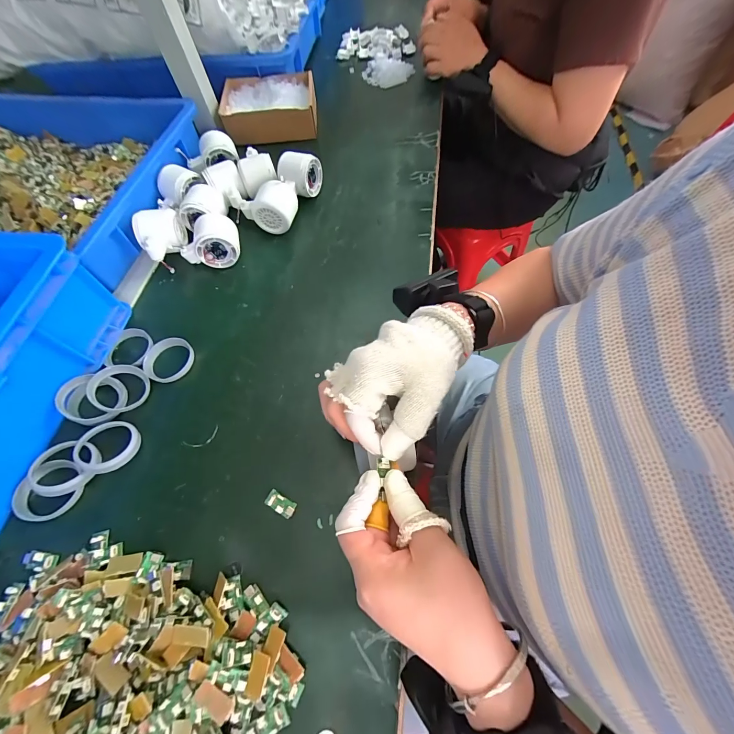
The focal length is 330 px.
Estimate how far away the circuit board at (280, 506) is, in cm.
32.9
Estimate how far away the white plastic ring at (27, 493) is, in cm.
33.5
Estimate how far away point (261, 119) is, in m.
0.583
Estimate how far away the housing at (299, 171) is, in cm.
50.5
